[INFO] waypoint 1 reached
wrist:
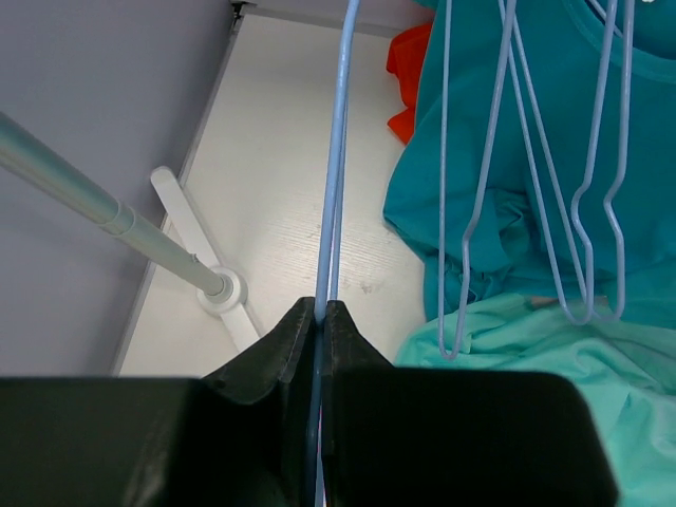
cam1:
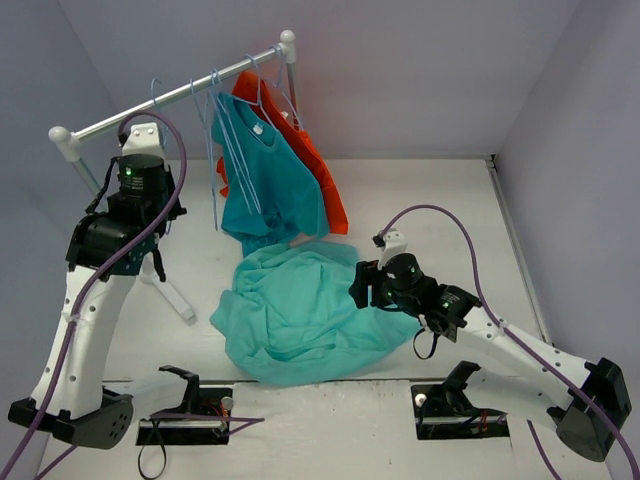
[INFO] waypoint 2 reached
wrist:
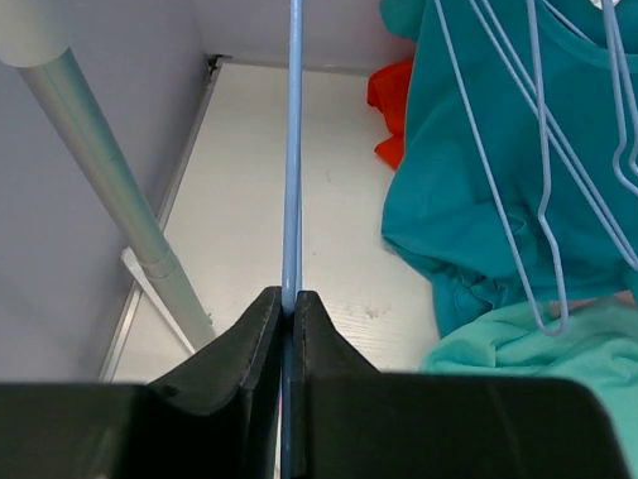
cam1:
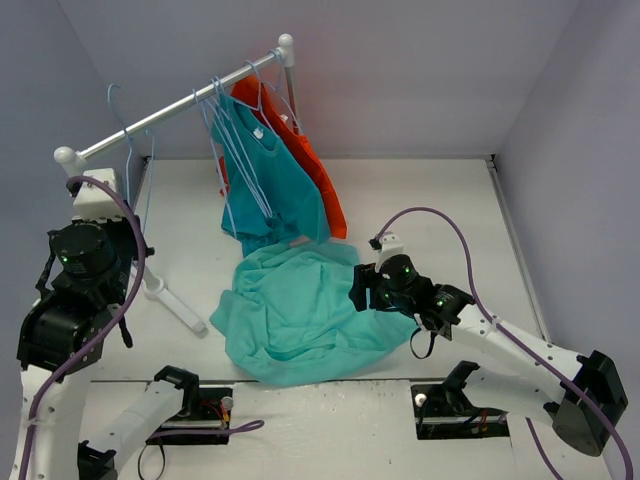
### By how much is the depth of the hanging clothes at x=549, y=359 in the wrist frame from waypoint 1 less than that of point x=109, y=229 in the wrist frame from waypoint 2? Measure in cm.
11.7

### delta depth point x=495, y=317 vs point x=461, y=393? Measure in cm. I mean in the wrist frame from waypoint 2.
47.9

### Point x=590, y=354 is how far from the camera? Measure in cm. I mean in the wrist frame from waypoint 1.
44.8

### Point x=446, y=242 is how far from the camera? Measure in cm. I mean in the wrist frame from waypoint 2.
55.7

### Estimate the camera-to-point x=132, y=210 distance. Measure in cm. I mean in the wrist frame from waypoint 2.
25.5

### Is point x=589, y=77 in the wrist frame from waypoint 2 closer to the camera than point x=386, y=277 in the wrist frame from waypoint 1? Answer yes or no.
Yes

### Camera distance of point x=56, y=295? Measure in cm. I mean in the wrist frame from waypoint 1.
41.5

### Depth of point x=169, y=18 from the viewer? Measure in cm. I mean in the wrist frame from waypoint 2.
63.2

